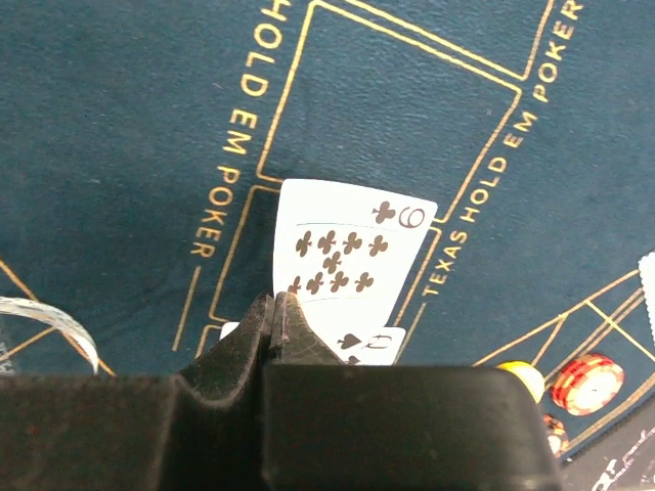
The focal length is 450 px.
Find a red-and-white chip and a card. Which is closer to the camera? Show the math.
Red-and-white chip: pixel (588, 384), depth ≈ 26.0 cm
Card: pixel (353, 227), depth ≈ 17.8 cm
Compare the depths: 17.8 < 26.0
Closer to the camera: card
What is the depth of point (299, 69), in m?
0.14
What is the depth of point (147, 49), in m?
0.13
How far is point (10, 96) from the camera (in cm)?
12.9
